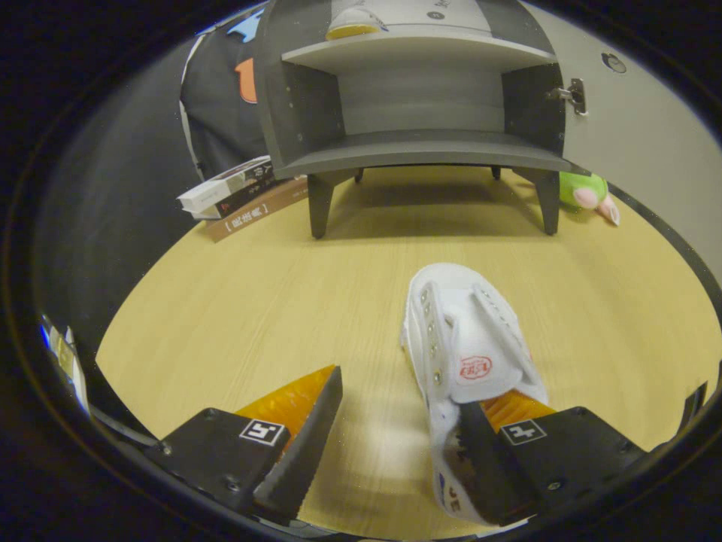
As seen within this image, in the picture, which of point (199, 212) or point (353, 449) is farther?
point (199, 212)

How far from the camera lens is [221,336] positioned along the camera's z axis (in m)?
0.213

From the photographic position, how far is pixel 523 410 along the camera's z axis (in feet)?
0.240

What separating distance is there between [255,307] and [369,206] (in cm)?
26.8

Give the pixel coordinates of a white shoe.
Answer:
[468,347]

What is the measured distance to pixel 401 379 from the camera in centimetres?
15.6

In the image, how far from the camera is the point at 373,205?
40.6 centimetres

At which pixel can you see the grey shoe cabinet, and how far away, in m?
(422, 98), 0.352 m

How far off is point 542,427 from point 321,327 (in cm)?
19.0

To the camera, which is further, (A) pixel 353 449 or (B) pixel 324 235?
(B) pixel 324 235

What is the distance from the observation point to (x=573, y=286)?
0.185 m

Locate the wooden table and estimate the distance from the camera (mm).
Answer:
[264,302], 253 mm

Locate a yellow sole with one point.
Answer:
(350, 32)

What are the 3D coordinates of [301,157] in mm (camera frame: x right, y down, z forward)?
(-84, -171, 282)

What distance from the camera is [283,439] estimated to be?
0.064 metres

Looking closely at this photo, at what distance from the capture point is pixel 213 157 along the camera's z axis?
68.1 cm

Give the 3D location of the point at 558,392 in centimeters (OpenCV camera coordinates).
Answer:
(13.7, 10.1, 10.6)

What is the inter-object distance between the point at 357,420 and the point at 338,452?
0.107 ft

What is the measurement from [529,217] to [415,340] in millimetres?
310

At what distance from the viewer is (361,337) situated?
0.637ft

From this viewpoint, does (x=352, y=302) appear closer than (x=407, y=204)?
Yes
